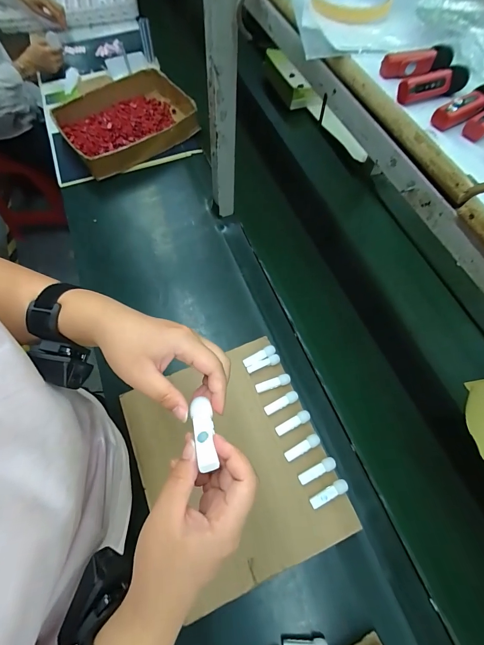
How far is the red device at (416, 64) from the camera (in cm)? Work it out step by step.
Opposite edges: (379, 69), (453, 57)
Real size ≈ 6.5 cm
Size in the image = sqrt((453 - 379)^2 + (69 - 57)^2) = 75 px
Focal length ≈ 300 px
Distance from the camera = focal length * real size / size in the image = 300 * 6.5 / 75 = 26.0 cm
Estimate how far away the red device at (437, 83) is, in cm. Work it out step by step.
Opposite edges: (396, 96), (469, 76)
Real size ≈ 6.1 cm
Size in the image = sqrt((469 - 396)^2 + (96 - 76)^2) = 76 px
Distance from the camera = focal length * real size / size in the image = 300 * 6.1 / 76 = 24.1 cm
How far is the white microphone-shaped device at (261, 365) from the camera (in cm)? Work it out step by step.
Opposite edges: (247, 371), (279, 357)
Real size ≈ 6.6 cm
Size in the image = sqrt((279 - 247)^2 + (371 - 357)^2) = 35 px
Distance from the camera = focal length * real size / size in the image = 300 * 6.6 / 35 = 56.6 cm
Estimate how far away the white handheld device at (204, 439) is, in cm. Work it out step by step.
Opposite edges: (198, 396), (210, 472)
Real size ≈ 6.4 cm
Size in the image = sqrt((210 - 198)^2 + (472 - 396)^2) = 77 px
Distance from the camera = focal length * real size / size in the image = 300 * 6.4 / 77 = 24.9 cm
